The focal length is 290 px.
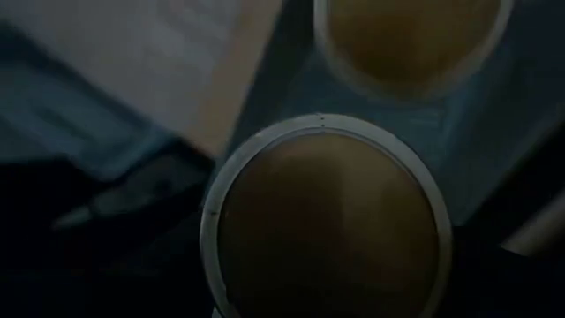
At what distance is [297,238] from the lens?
0.074 m

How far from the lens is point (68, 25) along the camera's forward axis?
0.804ft

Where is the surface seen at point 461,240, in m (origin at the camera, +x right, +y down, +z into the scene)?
(0.044, 0.020, 0.071)

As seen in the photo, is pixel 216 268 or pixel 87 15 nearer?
pixel 216 268

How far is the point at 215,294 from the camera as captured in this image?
0.072 metres

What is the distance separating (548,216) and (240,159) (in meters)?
0.237

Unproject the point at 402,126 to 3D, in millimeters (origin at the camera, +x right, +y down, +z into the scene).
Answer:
(84, -24, 204)

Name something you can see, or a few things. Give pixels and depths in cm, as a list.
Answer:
- round tan lid (327, 203): 7.4 cm

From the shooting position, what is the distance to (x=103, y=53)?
246mm

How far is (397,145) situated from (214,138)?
0.639ft

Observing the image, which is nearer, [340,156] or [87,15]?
[340,156]

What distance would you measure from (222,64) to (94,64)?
0.124 meters

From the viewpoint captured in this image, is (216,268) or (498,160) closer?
(216,268)

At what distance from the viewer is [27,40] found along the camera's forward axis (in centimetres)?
25.8

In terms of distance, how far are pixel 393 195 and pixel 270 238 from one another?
0.033 metres

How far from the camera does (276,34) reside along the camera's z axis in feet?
0.680

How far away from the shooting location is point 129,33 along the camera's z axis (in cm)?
23.4

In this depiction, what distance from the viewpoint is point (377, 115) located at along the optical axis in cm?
20.5
